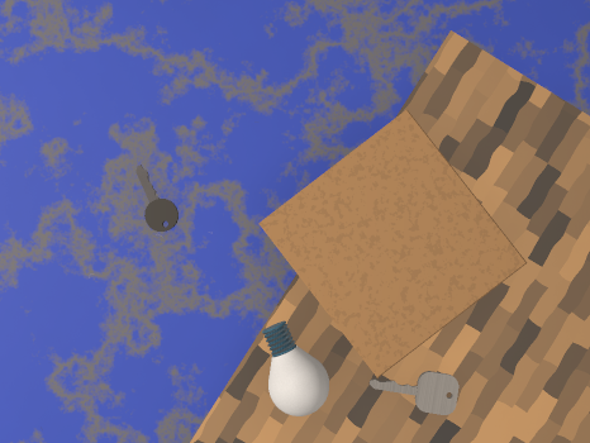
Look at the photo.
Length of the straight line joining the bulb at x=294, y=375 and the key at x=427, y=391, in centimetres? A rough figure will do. 9
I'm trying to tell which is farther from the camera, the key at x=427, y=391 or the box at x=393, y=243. key
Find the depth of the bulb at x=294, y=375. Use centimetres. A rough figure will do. 39
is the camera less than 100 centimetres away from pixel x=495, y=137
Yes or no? yes
